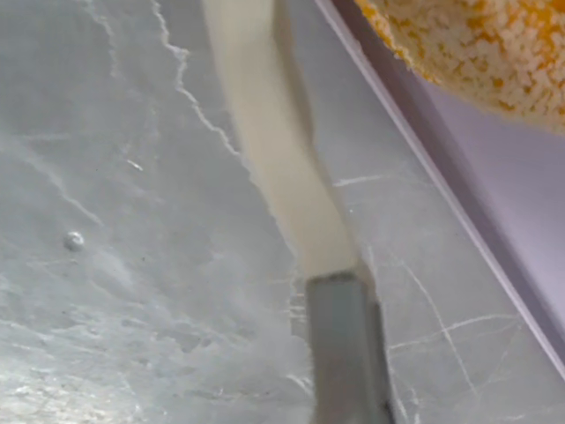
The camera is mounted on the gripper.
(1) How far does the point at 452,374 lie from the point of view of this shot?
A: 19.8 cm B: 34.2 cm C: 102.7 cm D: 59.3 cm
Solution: A
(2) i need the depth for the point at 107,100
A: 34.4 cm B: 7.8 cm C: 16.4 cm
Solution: C
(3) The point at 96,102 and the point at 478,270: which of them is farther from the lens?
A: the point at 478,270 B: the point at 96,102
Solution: A
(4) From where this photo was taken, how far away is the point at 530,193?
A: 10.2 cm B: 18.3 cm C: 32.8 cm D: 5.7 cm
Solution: B
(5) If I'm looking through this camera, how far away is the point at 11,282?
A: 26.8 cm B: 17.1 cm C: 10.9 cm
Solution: B
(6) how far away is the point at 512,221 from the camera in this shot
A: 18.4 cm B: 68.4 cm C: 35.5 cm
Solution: A
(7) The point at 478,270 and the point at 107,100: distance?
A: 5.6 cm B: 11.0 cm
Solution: B
